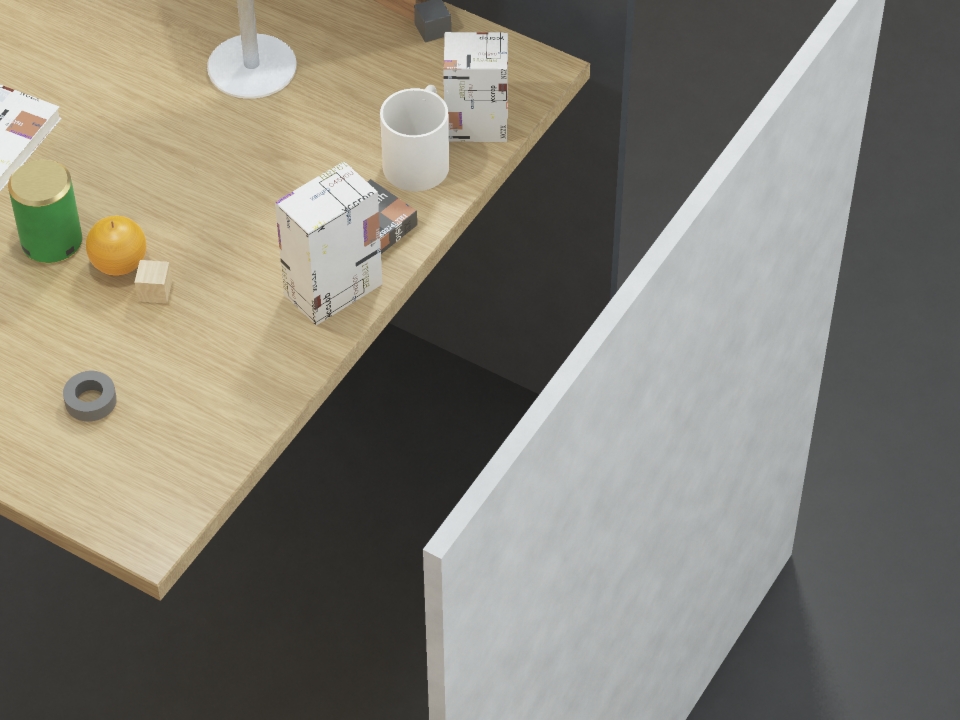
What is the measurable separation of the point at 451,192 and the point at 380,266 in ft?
0.57

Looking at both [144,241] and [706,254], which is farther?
[144,241]

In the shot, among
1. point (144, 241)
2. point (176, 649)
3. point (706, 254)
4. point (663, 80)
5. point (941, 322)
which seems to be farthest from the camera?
point (663, 80)

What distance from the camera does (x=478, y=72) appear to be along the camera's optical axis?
9.832 feet

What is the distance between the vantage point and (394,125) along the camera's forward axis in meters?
3.05

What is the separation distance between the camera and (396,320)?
157.14 inches

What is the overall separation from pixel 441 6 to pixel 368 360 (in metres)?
0.90

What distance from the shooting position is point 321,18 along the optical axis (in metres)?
3.23

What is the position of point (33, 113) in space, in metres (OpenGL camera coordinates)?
(-0.558, 0.308, -3.095)

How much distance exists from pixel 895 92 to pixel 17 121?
5.943 feet

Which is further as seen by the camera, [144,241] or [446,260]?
[446,260]

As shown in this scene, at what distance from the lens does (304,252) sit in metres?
2.82

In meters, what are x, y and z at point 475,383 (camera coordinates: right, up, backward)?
(-0.007, -0.037, -3.930)

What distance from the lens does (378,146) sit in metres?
3.09

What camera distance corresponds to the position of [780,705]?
3560mm

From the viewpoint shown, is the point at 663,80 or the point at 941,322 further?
the point at 663,80

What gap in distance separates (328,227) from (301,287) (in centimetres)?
11.1

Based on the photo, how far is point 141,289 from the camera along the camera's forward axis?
2.91 metres

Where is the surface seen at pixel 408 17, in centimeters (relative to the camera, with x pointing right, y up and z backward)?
(-9.3, 44.7, -323.0)

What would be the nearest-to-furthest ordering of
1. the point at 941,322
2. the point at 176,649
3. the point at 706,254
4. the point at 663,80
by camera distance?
the point at 706,254 → the point at 176,649 → the point at 941,322 → the point at 663,80

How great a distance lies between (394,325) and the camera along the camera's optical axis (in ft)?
13.14

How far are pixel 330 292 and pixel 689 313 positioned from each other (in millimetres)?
454

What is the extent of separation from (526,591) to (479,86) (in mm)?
731
